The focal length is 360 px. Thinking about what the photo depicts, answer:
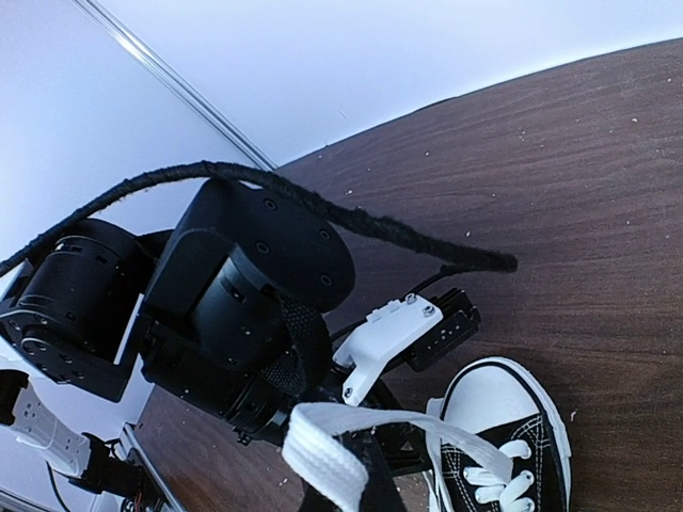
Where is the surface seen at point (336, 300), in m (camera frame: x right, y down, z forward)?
(-0.004, 0.017, 0.132)

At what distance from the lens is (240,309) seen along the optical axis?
12.3 cm

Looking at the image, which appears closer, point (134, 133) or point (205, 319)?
point (205, 319)

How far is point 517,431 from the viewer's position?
17.7 cm

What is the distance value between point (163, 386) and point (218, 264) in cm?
9.0

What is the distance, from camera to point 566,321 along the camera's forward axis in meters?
0.234

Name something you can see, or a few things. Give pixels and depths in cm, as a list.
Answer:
- shoe (502,453): 16.3 cm

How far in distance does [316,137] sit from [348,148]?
0.453 ft

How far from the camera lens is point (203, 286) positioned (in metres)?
0.125

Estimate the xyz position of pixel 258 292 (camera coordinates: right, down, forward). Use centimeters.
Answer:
(-2.9, 1.3, 11.7)

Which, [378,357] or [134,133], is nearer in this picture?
[378,357]

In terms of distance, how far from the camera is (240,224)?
0.397 feet

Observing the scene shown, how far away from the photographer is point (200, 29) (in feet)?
1.981

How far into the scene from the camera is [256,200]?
0.136m

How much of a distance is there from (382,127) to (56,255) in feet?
1.905

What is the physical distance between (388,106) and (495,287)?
450 mm

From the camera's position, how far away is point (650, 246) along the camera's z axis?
21.1 centimetres
